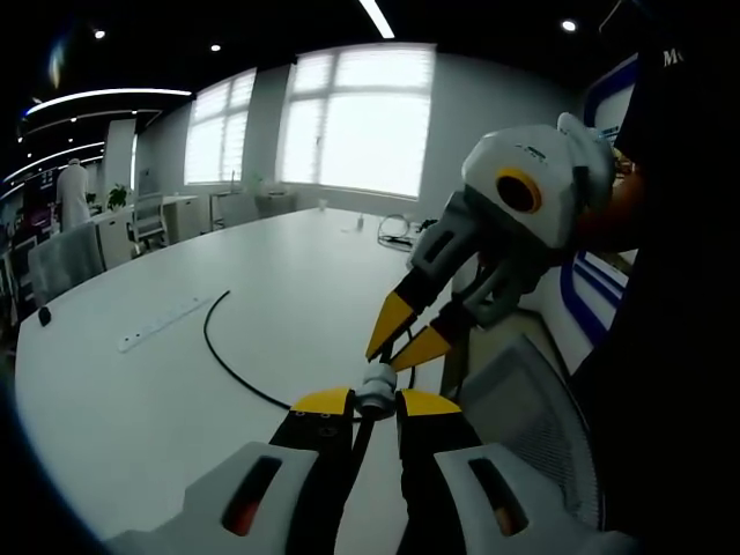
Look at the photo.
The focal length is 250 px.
Prompt: Quick one: the spot at pixel (x=297, y=157) or the gland @ (x=374, y=391), which is farther out from the camera?
Response: The spot at pixel (x=297, y=157)

Prompt: Report the depth value at the spot at pixel (x=281, y=345). Measure in inches. No need to be exact.
Response: 17 inches

Prompt: Tell me whether the spot at pixel (x=386, y=280) is closer to the camera than the spot at pixel (x=541, y=397).
Response: No

Prompt: For the spot at pixel (x=319, y=208) and the spot at pixel (x=399, y=245), which is farther from the camera?
Response: The spot at pixel (x=319, y=208)

Prompt: What's the z-distance of the spot at pixel (x=546, y=305) from the camera (inches)? No need to be exact.
Response: 86 inches

Prompt: How far are the gland @ (x=374, y=391) and the spot at pixel (x=541, y=397) from each other (inches)? No need to be exact.
Response: 9 inches

Prompt: What distance separates the spot at pixel (x=546, y=305) from the spot at pixel (x=297, y=157) (inches)? No need to be exact.
Response: 133 inches

